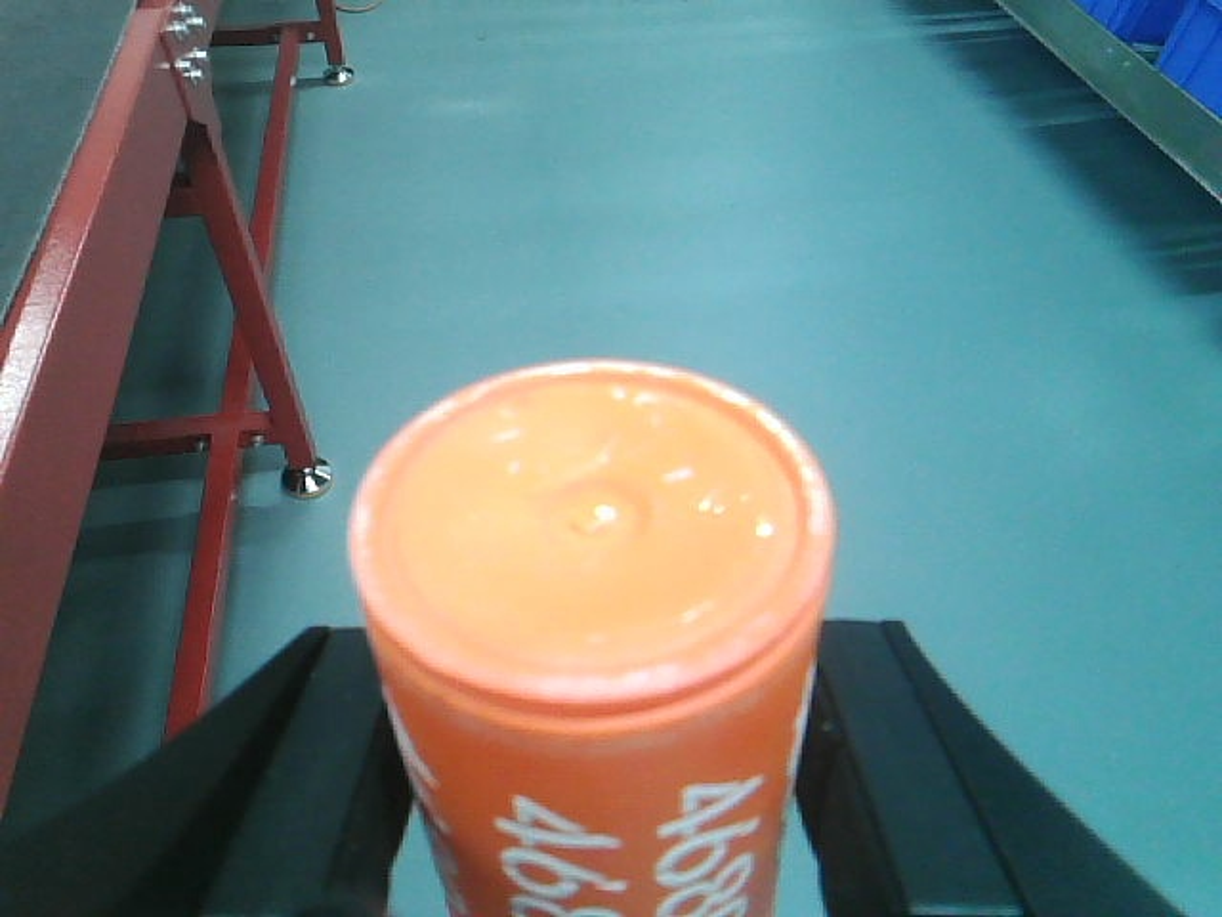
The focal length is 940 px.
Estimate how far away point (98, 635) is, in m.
1.288
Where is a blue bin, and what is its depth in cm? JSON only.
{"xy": [1190, 58], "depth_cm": 165.1}
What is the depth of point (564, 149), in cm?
214.1
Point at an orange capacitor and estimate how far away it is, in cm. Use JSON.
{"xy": [592, 545], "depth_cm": 10.2}
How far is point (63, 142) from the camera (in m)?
0.761
